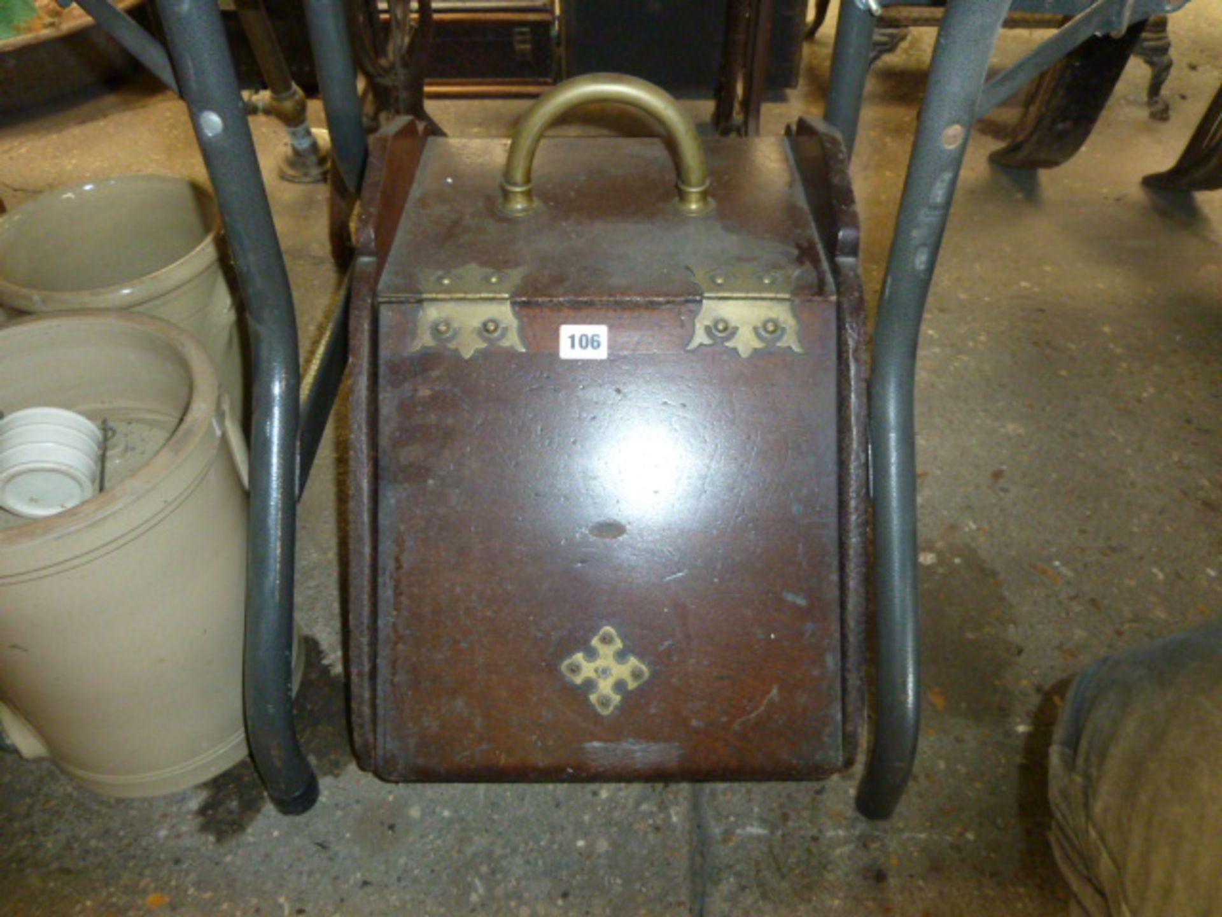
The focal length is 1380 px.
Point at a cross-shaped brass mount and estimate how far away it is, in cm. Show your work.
Location: (605, 670)
Endpoints: (573, 653), (636, 688)
Apparent span = sqrt((636 - 573)^2 + (688 - 653)^2) = 72 px
Physical span: about 4.6 cm
Distance = focal length * physical span / apparent span = 1380 * 4.6 / 72 = 88.2 cm
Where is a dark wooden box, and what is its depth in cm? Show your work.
Location: (608, 469)
Endpoints: (603, 777), (612, 141)
Apparent span = sqrt((612 - 603)^2 + (777 - 141)^2) = 636 px
Physical span: about 40.7 cm
Distance = focal length * physical span / apparent span = 1380 * 40.7 / 636 = 88.3 cm
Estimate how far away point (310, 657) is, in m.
1.077
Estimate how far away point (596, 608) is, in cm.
88.3
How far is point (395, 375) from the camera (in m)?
0.868
